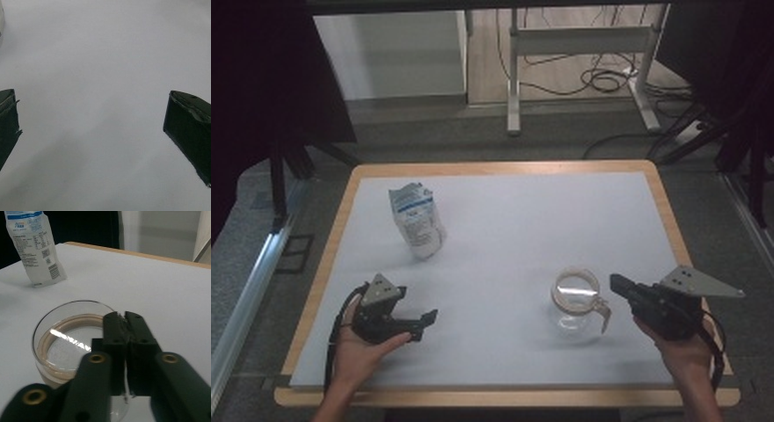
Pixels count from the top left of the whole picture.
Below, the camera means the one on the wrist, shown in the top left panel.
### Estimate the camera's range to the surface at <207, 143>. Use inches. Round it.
about 3 inches

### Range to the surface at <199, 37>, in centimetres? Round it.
about 25 centimetres

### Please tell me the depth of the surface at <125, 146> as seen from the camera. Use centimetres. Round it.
about 15 centimetres

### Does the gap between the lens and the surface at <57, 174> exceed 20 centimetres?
no

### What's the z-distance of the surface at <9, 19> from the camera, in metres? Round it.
about 0.20 metres

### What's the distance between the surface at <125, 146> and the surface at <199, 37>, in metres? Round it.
about 0.18 metres

